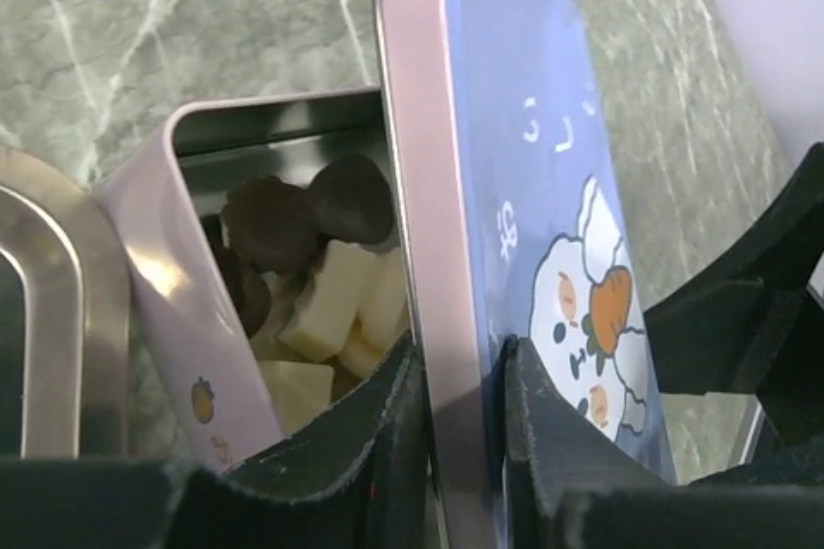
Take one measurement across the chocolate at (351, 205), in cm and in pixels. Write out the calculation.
Physical span ≈ 2.9 cm
Edges: (333, 162), (368, 243)
Span in the image = √((368 - 333)² + (243 - 162)²) = 88 px
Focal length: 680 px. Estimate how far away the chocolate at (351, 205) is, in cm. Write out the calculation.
Distance = focal length · physical span / span in the image = 680 · 2.9 / 88 = 22.4 cm
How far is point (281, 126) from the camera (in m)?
0.220
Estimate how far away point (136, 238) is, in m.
0.179
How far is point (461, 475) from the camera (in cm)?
12.9
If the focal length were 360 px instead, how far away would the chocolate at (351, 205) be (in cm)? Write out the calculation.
Distance = focal length · physical span / span in the image = 360 · 2.9 / 88 = 11.9 cm
